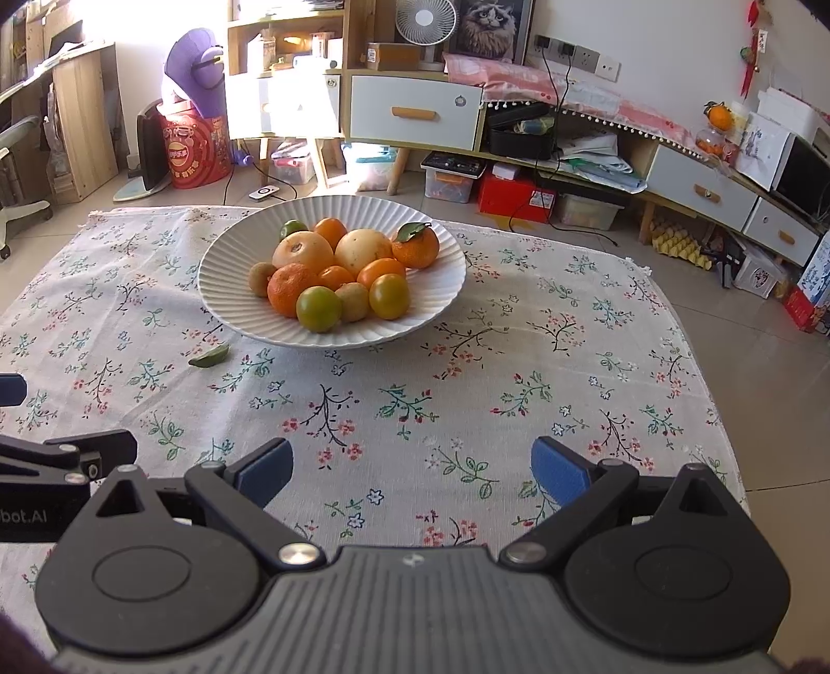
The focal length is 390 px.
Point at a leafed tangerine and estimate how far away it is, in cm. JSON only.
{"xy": [416, 246], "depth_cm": 28.7}
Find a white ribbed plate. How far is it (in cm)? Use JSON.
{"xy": [233, 290], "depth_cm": 26.8}
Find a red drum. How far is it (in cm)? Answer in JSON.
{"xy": [191, 151], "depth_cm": 105.9}
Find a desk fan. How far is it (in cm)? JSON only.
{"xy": [426, 23], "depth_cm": 80.0}
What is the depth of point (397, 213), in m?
0.350
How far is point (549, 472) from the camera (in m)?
0.112
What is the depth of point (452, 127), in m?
0.941
